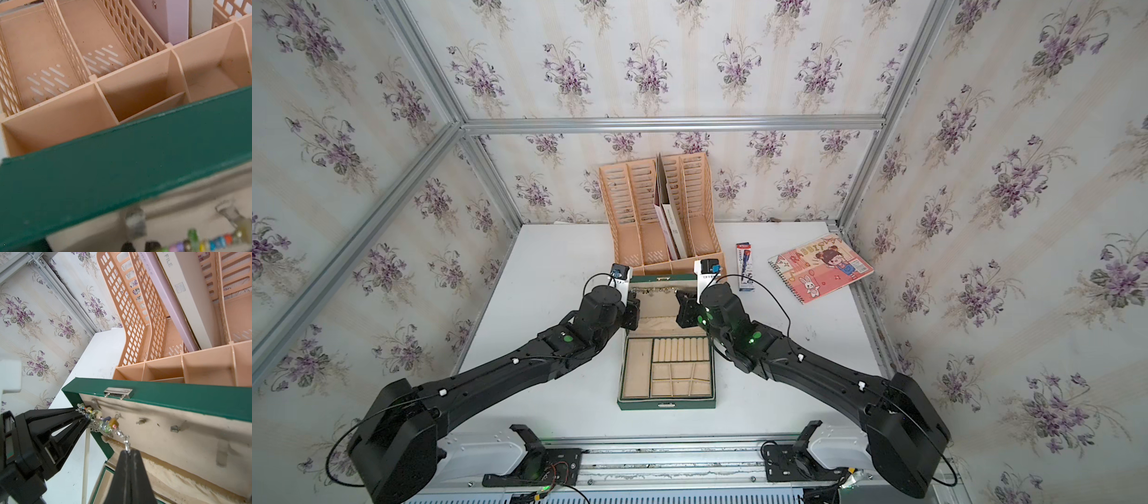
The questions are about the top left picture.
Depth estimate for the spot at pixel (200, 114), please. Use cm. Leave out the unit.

8.3

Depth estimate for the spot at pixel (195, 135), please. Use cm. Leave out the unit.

7.7

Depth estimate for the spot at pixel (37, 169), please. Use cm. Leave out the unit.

7.9

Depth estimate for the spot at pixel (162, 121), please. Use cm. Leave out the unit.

8.4

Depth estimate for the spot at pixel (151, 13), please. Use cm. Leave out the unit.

27.0

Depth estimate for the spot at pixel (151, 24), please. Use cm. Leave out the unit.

28.0

